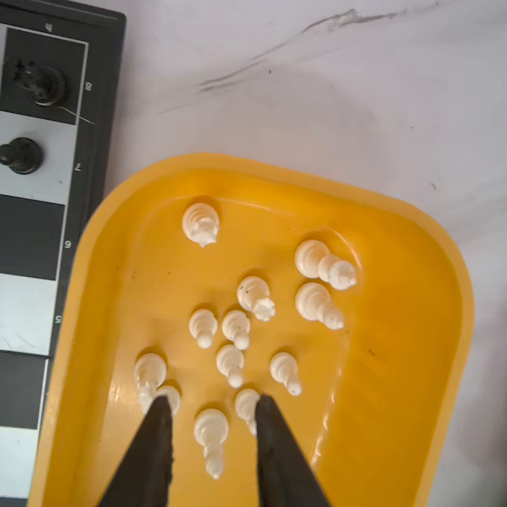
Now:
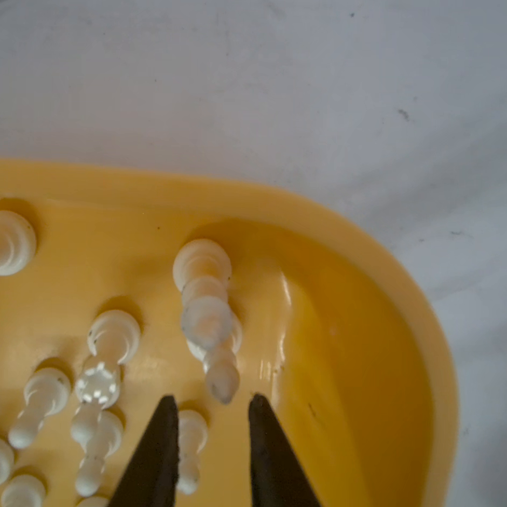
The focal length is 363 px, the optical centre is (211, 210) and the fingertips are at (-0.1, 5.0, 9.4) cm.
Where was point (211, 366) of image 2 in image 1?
[328, 309]
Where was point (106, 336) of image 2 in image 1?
[255, 289]
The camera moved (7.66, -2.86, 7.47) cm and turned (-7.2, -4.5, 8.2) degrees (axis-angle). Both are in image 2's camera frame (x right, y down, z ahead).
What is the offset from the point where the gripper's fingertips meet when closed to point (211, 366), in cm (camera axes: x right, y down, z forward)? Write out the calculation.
In image 1: (328, 309)
Lens distortion: small
Without the rotation = (328, 309) rotated by (7.2, 4.5, -8.2) degrees = (367, 244)
Disparity in x = 367 − 211 = 156 px
Pixels from centre = 367 − 211 = 156 px
Depth = (focal length × move right − pixels from centre × move ahead) / disparity = (363 × 7.66 − 156 × 7.47) / 156 = (2780.58 − 1165.32) / 156 = 1615.26 / 156 = 10.4 cm
Right of the camera ≈ 0.0 cm
Down from the camera ≈ 4.2 cm
Offset = (right, down, depth) − fingertips = (0.0, 4.2, 10.4) − (-0.1, 5.0, 9.4) = (0.1, -0.8, 1.0) cm
Between the fingers? maybe
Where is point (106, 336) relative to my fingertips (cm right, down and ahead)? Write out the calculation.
In image 1: (255, 289)
Lens distortion: small
Without the rotation = (255, 289) rotated by (7.2, 4.5, -8.2) degrees = (291, 234)
Disparity in x = 291 − 106 = 185 px
Pixels from centre = 291 − 211 = 80 px
Depth = (focal length × move right − pixels from centre × move ahead) / disparity = (363 × 7.66 − 80 × 7.47) / 185 = (2780.58 − 597.6) / 185 = 2182.98 / 185 = 11.8 cm
Right of the camera ≈ -3.4 cm
Down from the camera ≈ 3.8 cm
Offset = (right, down, depth) − fingertips = (-3.4, 3.8, 11.8) − (-0.1, 5.0, 9.4) = (-3.3, -1.2, 2.4) cm
Between the fingers? no
